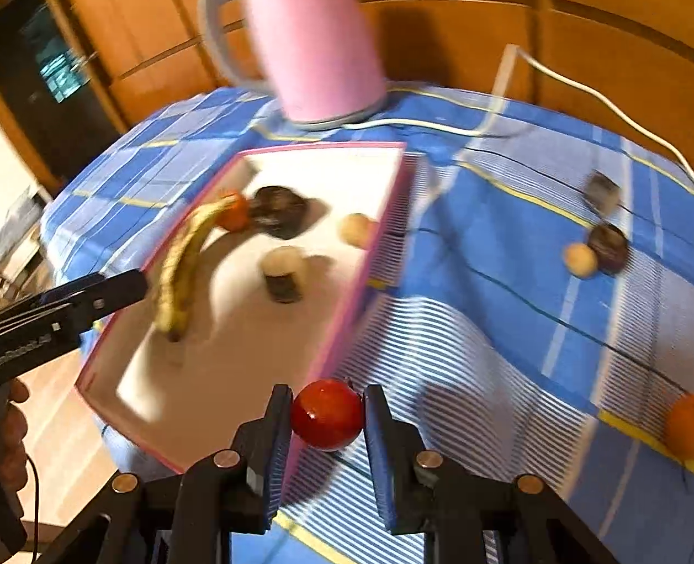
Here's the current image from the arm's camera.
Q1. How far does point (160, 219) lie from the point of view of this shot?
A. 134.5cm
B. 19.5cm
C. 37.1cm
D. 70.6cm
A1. C.

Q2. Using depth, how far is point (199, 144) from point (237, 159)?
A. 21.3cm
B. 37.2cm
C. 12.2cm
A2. A.

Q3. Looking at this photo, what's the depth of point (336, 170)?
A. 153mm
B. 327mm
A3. B.

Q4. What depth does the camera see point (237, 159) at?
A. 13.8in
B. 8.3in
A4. A.

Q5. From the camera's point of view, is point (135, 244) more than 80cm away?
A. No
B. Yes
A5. A.

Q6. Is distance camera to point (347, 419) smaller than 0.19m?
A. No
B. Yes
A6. B.

